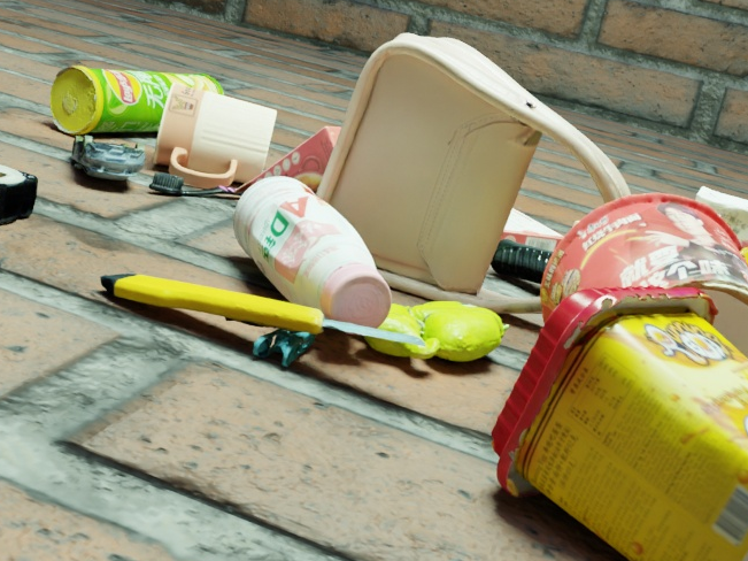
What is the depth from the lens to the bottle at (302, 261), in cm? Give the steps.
Edges: (246, 189), (381, 324)
Physical span parallel to the image plane ~ 12.9 cm
Span in the image = sqrt((381 - 246)**2 + (324 - 189)**2) = 191 px
Focal length ~ 1050 px
Depth = focal length * physical span / span in the image = 1050 * 12.9 / 191 = 70.9 cm
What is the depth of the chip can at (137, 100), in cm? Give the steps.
Edges: (50, 93), (223, 93)
Physical span parallel to the image plane ~ 19.3 cm
Span in the image = 223 - 50 = 173 px
Depth = focal length * physical span / span in the image = 1050 * 19.3 / 173 = 117.1 cm
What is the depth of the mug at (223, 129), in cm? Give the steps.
Edges: (158, 128), (267, 156)
Physical span parallel to the image plane ~ 11.0 cm
Span in the image = sqrt((267 - 158)**2 + (156 - 128)**2) = 113 px
Depth = focal length * physical span / span in the image = 1050 * 11.0 / 113 = 102.2 cm
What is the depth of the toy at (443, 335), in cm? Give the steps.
Edges: (381, 326), (504, 335)
Physical span parallel to the image plane ~ 8.0 cm
Span in the image = sqrt((504 - 381)**2 + (335 - 326)**2) = 123 px
Depth = focal length * physical span / span in the image = 1050 * 8.0 / 123 = 68.3 cm
